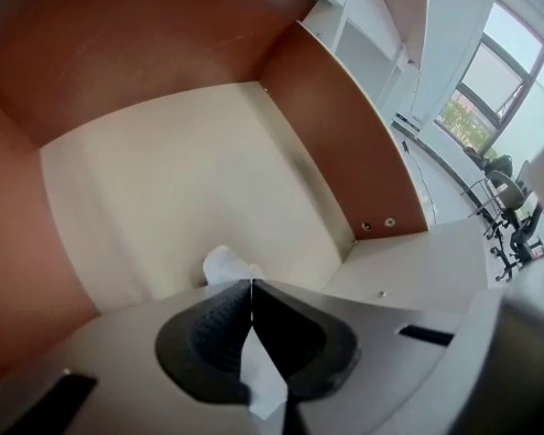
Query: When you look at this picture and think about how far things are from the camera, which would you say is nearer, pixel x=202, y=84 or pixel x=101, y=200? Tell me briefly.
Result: Of the two, pixel x=202, y=84 and pixel x=101, y=200, the one nearest the camera is pixel x=101, y=200.
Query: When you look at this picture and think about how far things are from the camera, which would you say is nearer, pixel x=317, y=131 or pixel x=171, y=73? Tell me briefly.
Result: Of the two, pixel x=317, y=131 and pixel x=171, y=73, the one nearest the camera is pixel x=171, y=73.
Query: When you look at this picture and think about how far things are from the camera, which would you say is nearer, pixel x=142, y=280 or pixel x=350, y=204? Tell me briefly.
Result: Of the two, pixel x=142, y=280 and pixel x=350, y=204, the one nearest the camera is pixel x=142, y=280.
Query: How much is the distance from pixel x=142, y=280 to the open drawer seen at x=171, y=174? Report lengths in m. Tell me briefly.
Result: Straight-line distance, pixel x=142, y=280 to the open drawer seen at x=171, y=174: 0.088 m.
